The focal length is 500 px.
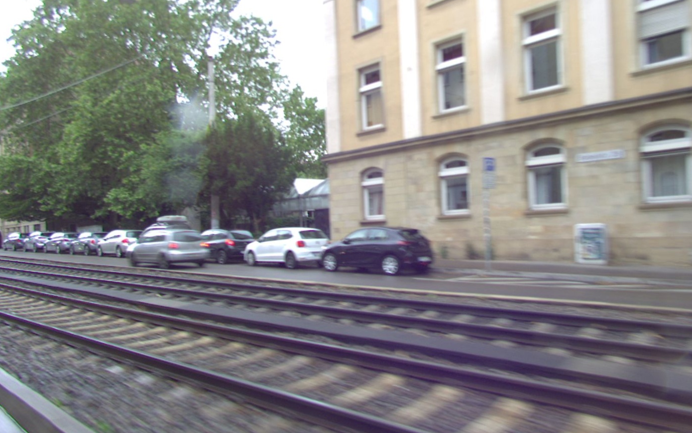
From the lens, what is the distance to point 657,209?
13352 mm

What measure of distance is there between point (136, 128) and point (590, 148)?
28.9 meters

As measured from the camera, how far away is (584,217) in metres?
14.9

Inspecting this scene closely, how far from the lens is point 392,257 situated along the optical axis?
14.7 m

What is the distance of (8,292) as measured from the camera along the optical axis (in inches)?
594

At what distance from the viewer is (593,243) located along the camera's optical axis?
1417 cm

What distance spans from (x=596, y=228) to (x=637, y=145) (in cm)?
259

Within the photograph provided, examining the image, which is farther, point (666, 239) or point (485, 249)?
point (485, 249)

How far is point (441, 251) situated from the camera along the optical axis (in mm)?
18423

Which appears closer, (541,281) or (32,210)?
(541,281)

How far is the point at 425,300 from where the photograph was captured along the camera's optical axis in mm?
9700

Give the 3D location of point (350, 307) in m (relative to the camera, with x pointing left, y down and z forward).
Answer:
(-0.10, 1.74, 9.73)

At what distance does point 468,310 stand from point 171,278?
10775 millimetres

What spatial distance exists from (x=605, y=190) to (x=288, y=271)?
10689 millimetres

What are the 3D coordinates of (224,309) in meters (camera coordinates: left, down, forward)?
(2.34, 1.76, 9.82)

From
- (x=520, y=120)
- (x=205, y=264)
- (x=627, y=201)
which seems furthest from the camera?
(x=205, y=264)

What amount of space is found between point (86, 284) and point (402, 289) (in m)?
10.8

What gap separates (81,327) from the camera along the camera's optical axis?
31.1ft

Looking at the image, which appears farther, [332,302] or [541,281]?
[541,281]

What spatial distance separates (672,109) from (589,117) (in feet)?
7.17

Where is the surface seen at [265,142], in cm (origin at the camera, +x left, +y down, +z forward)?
(436, -394, 2771)

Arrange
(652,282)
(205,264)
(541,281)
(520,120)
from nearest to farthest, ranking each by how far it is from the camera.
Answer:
(652,282)
(541,281)
(520,120)
(205,264)

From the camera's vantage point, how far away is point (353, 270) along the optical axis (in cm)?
1557
